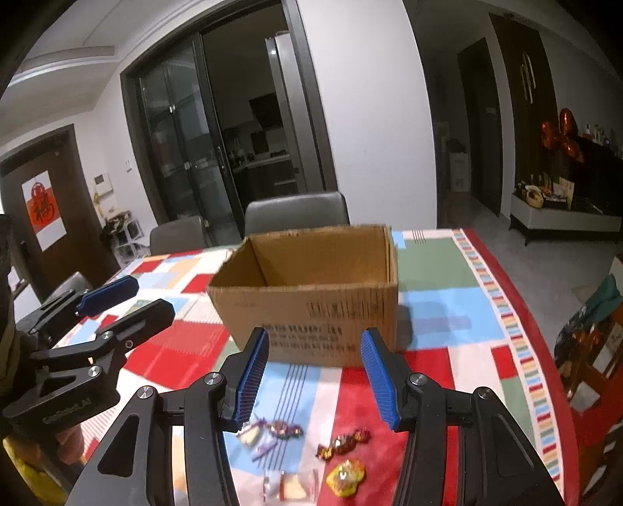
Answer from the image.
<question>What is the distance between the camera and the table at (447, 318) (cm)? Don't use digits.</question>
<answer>thirty-five centimetres</answer>
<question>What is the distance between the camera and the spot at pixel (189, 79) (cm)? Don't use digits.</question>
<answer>one hundred fifteen centimetres</answer>
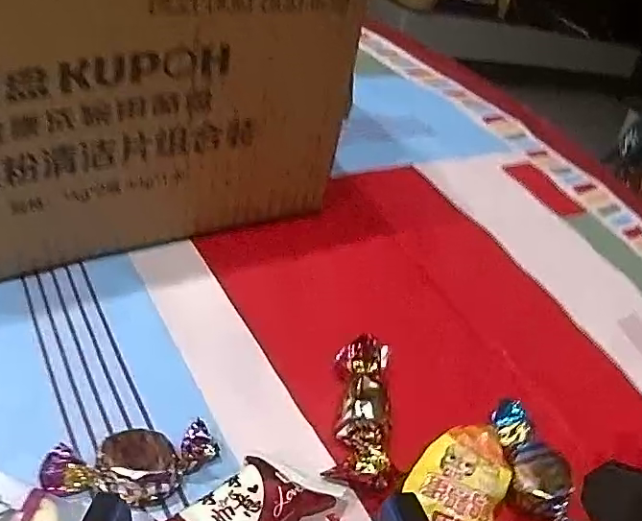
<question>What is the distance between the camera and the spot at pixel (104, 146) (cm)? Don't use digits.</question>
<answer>twenty-one centimetres</answer>
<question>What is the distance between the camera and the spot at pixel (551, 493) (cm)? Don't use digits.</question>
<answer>eighteen centimetres</answer>
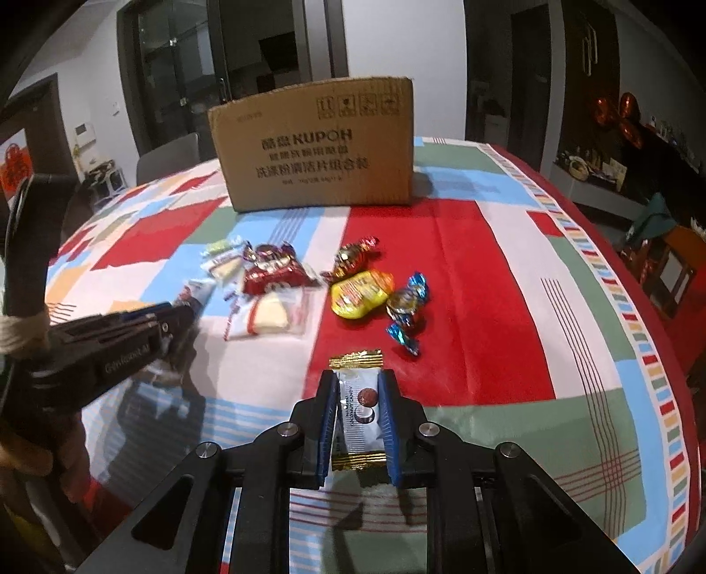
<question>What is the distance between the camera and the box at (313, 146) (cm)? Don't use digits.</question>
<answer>twenty-six centimetres</answer>
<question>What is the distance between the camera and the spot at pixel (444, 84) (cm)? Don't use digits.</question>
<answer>ninety-eight centimetres</answer>
